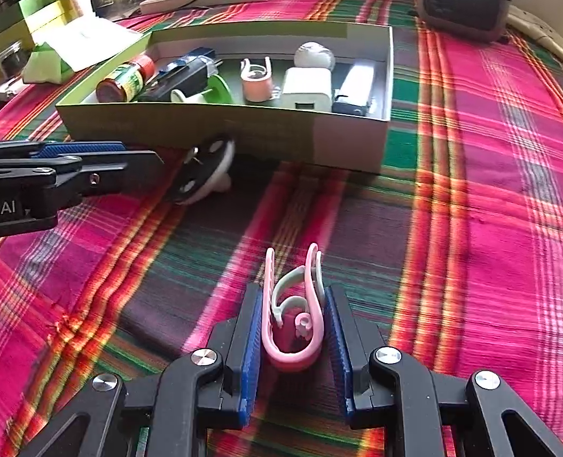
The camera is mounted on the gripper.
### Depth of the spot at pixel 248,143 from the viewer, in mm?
I'd say 181 mm.

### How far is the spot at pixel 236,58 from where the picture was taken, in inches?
10.8 in, roughly.

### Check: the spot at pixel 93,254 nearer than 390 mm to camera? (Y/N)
Y.

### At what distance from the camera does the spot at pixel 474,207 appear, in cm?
That's 15.2 cm.

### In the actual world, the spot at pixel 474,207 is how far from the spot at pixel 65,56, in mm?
approx 433 mm

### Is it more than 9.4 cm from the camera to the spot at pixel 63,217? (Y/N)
Y.

